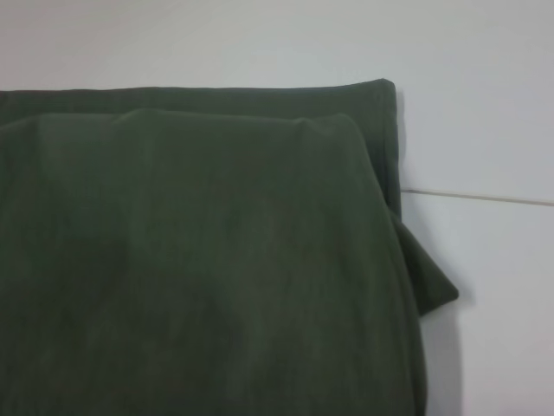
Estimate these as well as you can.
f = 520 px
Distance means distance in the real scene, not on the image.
From the spot at pixel (80, 253) to the spot at pixel (175, 121) it is 3.8 in.
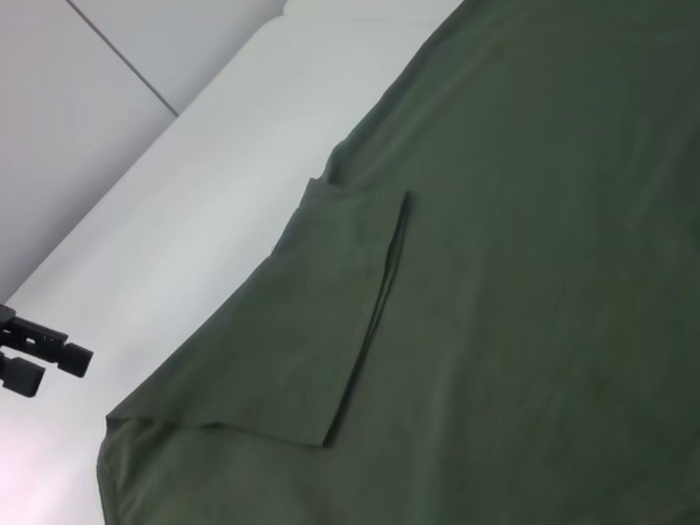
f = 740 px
From the spot at pixel (147, 169) to the spot at pixel (115, 27) it is 6.0 in.
